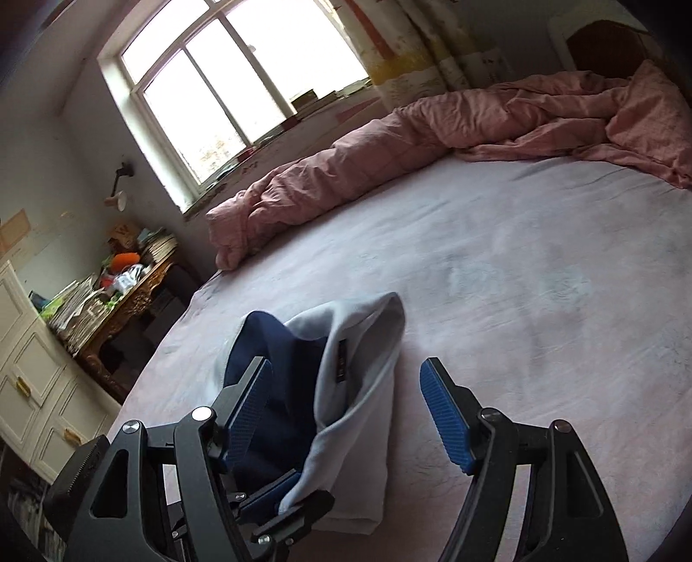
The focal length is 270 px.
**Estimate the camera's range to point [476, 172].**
533 mm

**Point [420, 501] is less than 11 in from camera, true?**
yep

